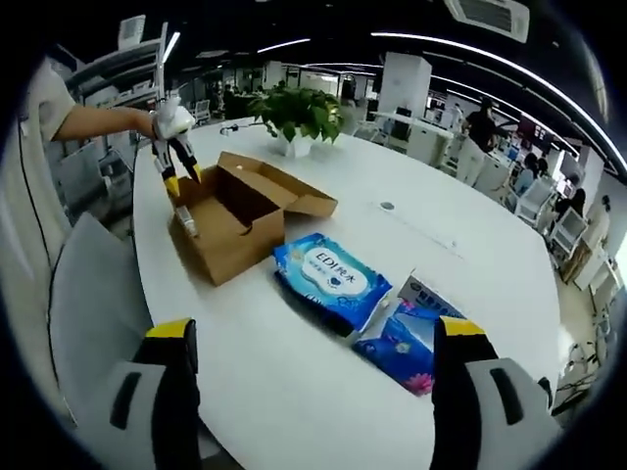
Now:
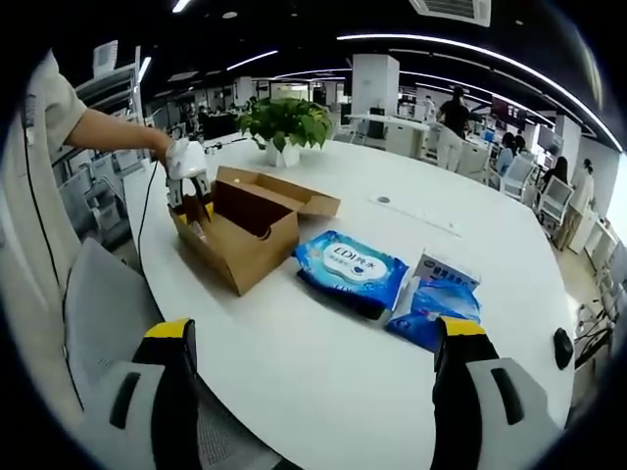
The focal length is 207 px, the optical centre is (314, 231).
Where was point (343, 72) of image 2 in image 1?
[374, 69]
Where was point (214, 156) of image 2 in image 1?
[227, 137]
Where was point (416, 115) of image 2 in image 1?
[443, 121]
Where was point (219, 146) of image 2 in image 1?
[235, 128]
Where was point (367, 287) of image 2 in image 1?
[340, 302]
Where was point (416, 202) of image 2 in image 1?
[422, 213]
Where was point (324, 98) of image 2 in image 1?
[353, 92]
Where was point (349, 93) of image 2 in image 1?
[378, 90]
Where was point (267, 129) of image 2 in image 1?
[279, 117]
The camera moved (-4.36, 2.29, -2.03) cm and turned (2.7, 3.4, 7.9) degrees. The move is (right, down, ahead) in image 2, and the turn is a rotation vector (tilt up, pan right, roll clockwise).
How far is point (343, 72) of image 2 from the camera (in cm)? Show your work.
Same point in image 1: (374, 69)
Lens distortion: too large to triangulate
Depth ≈ 468.7 cm
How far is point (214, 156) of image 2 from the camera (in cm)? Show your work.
Same point in image 1: (227, 137)
Lens distortion: too large to triangulate
Depth ≈ 105.8 cm
